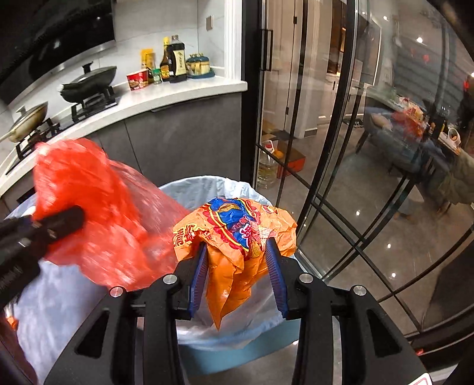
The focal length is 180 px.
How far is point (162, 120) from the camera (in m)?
0.634
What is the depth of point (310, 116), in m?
0.586
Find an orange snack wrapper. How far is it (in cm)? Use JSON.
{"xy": [236, 227], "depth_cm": 11.1}
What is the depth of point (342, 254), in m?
0.635
